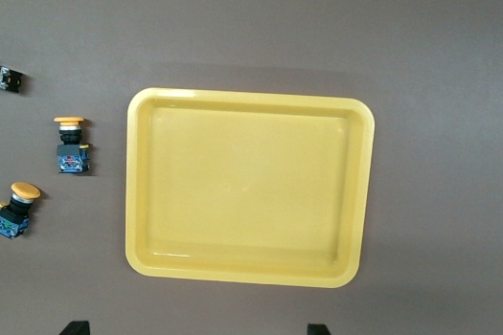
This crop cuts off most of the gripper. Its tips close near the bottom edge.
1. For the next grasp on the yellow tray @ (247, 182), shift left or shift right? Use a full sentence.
In this image, the yellow tray @ (247, 182) sits on the gripper's right.
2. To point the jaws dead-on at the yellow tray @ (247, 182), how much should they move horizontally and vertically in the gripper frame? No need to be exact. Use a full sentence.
Move the gripper 4 centimetres to the right and 4 centimetres up.
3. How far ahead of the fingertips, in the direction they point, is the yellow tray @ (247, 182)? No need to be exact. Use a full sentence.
Moving straight along its axis, the tool tip reaches the level of the yellow tray @ (247, 182) after 38 centimetres.
